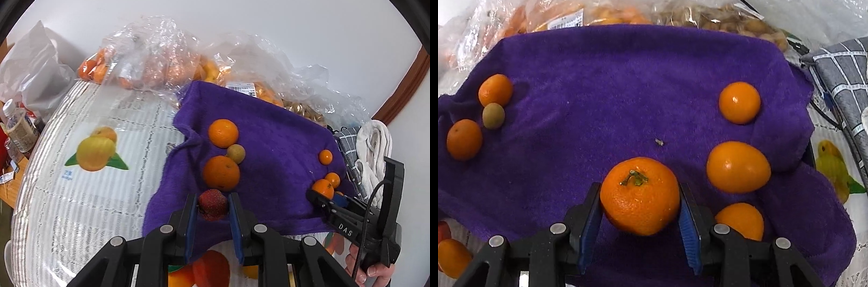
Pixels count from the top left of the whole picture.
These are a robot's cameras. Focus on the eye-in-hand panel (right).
How wide is the stemmed mandarin at (640, 194), for grasping purposes? [millimeters] Leave out the unit. -> 39
Estimate the distance between the camera and the stemmed mandarin at (640, 194). [millimeters] Leave out the unit. -> 93
